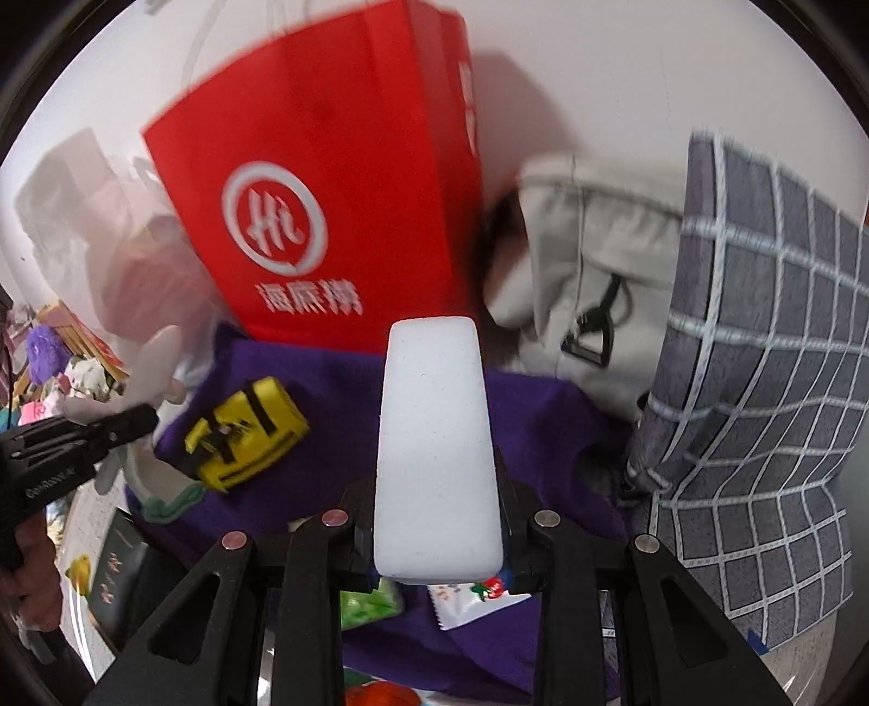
which is deeper the white sponge block or the purple cloth seen at [544, 422]
=> My answer is the purple cloth.
Can I get the width of the white sponge block?
=> Around 3.0 cm across.
